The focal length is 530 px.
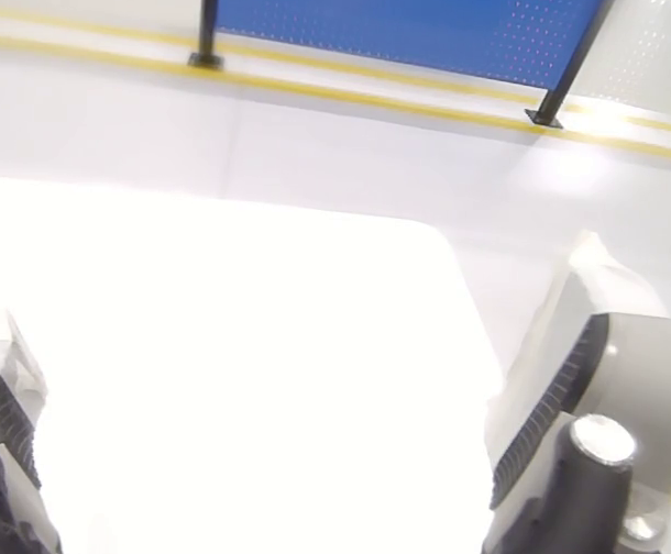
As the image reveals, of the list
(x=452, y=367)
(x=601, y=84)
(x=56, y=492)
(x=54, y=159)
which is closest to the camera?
(x=56, y=492)

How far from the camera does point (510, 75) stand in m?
2.12

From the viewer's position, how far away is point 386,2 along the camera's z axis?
1916 mm

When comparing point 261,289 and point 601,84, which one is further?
point 601,84

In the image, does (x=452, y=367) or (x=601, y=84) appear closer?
(x=452, y=367)

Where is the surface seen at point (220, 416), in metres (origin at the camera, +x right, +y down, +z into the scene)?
(-0.067, 0.082, 0.305)

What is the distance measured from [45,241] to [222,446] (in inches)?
8.36

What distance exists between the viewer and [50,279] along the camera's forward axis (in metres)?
0.35

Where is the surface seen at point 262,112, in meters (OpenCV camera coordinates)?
(-0.250, -0.564, 1.820)

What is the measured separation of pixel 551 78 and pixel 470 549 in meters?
2.21

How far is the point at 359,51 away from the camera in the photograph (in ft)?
6.66

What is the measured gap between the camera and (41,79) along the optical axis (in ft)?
5.62

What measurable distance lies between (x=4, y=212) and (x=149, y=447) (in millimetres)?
236

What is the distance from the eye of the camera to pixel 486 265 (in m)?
1.51

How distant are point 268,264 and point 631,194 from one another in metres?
1.95

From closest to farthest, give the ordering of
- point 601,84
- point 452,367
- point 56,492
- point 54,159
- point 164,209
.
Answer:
point 56,492 < point 452,367 < point 164,209 < point 54,159 < point 601,84

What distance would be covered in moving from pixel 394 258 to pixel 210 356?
0.589ft

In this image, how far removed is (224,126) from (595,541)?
1771mm

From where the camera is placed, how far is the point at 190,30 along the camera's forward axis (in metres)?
1.95

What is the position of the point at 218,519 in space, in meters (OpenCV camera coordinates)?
(-0.059, 0.124, 0.263)

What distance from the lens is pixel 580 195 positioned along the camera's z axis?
188.6 centimetres

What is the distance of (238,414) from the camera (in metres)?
0.31

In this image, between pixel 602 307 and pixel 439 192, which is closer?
pixel 602 307
